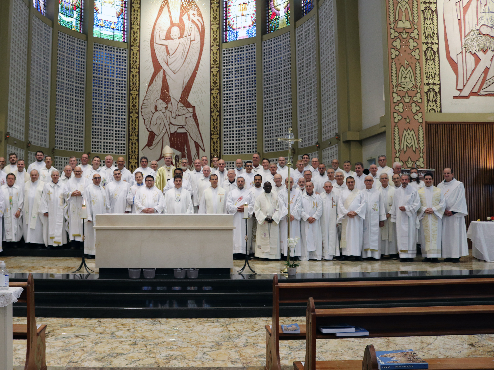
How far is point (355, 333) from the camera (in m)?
3.25
